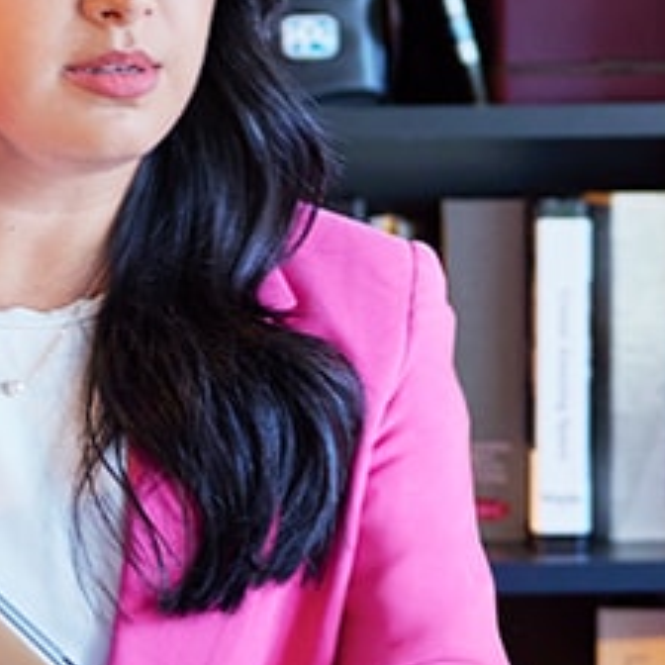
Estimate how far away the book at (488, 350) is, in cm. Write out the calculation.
Edges: (488, 199), (488, 545)
Actual size ≈ 34.2 cm
Size in pixels = 545 − 199 = 346 px
Focal length ≈ 2430 px
Depth = focal length × actual size ÷ size in pixels = 2430 × 34.2 ÷ 346 = 240.2 cm
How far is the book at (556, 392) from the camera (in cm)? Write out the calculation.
Edges: (561, 201), (561, 540)
Actual size ≈ 33.3 cm
Size in pixels = 540 − 201 = 339 px
Depth = focal length × actual size ÷ size in pixels = 2430 × 33.3 ÷ 339 = 238.7 cm
